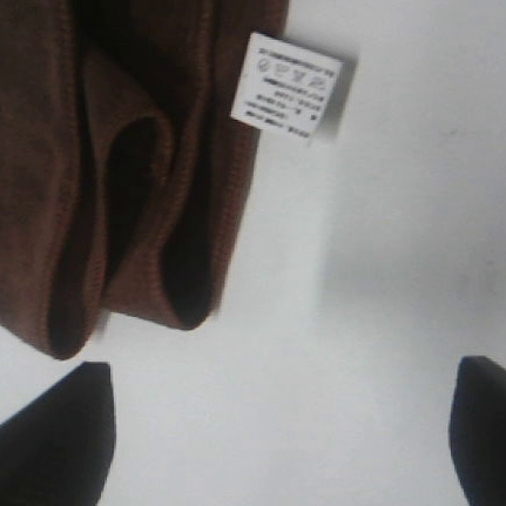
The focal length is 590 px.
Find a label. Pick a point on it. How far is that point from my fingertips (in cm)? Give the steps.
Where the fingertips would meet: pixel (280, 403), depth ≈ 12.0 cm
Label: pixel (288, 80), depth ≈ 17.6 cm
Forward = object depth − fingertip depth = 17.6 − 12.0 = 5.6 cm
Right of the fingertips ≈ 0.2 cm
Down from the fingertips ≈ -8.2 cm
Total distance = √(forward² + right² + down²) = √(5.6² + 0.2² + (-8.2)²) = 9.9 cm
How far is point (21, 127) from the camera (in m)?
0.18
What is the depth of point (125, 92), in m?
0.17
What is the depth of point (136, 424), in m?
0.23
